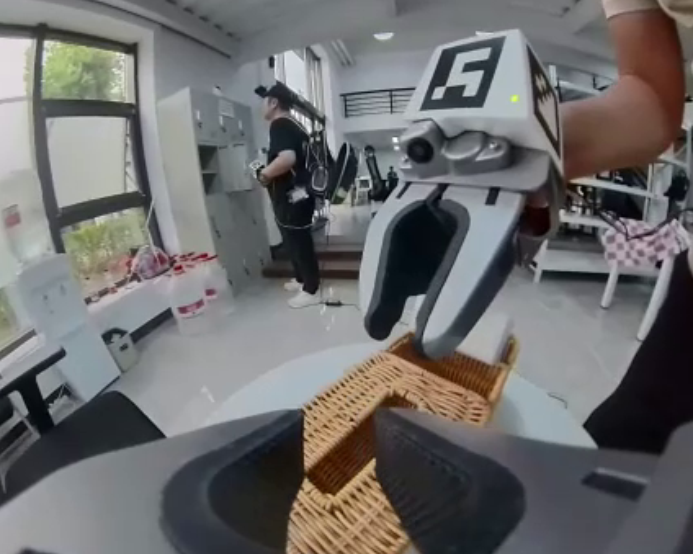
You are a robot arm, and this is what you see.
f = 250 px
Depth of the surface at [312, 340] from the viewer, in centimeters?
161.1 cm, roughly.
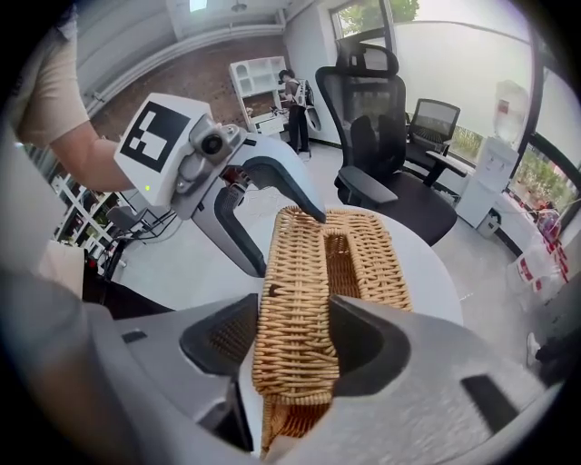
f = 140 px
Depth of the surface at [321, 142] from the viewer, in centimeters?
276.9 cm, roughly.
